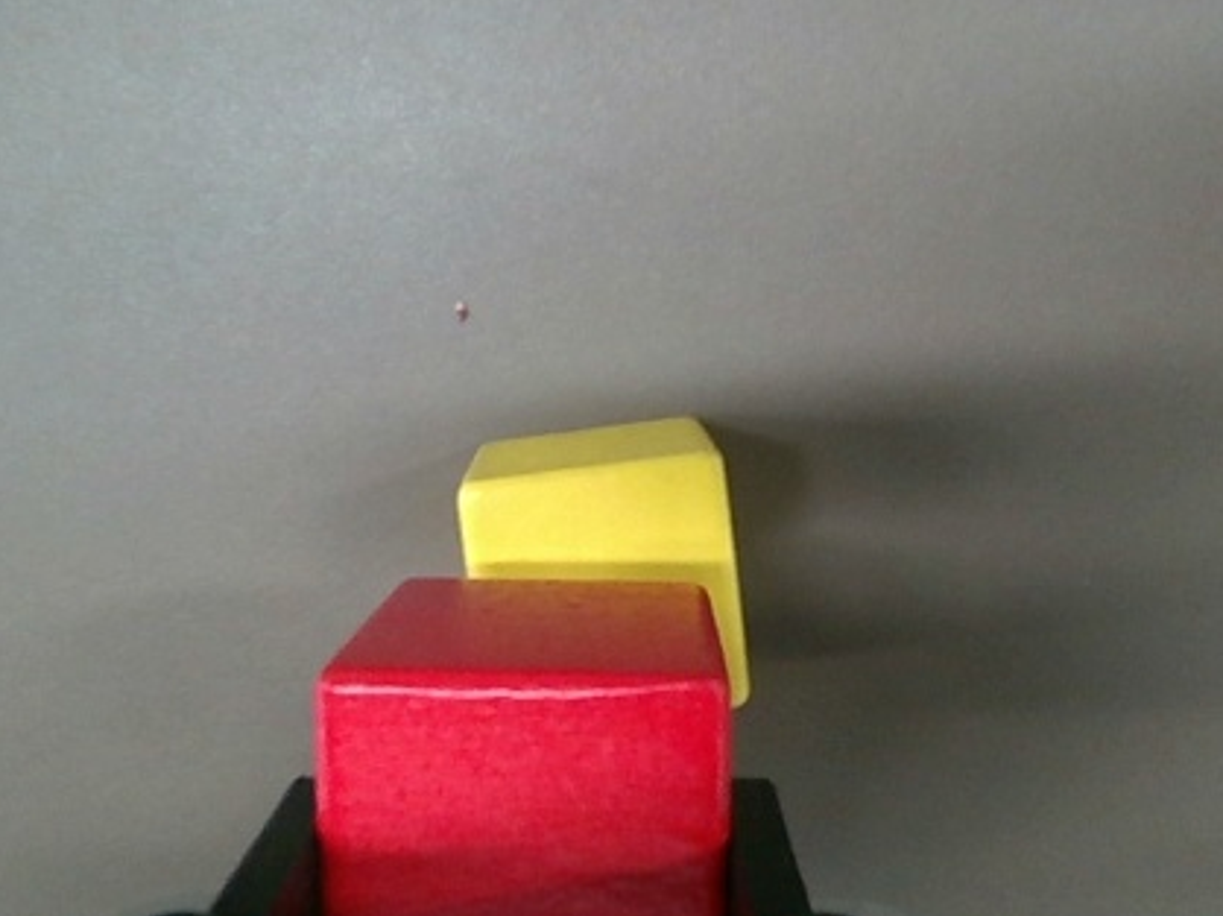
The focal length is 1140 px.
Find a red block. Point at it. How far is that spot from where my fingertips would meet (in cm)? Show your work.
Where the fingertips would meet: pixel (529, 839), depth ≈ 16.4 cm
Red block: pixel (522, 736), depth ≈ 13.9 cm
Forward = object depth - fingertip depth = 13.9 - 16.4 = -2.5 cm
Right of the fingertips ≈ 0.1 cm
Down from the fingertips ≈ -2.2 cm
Straight-line distance = sqrt(forward^2 + right^2 + down^2) = sqrt((-2.5)^2 + 0.1^2 + (-2.2)^2) = 3.3 cm
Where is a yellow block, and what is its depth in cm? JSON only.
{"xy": [601, 501], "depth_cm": 20.7}
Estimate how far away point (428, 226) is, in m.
0.24
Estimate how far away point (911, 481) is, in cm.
25.5
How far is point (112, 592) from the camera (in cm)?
25.6
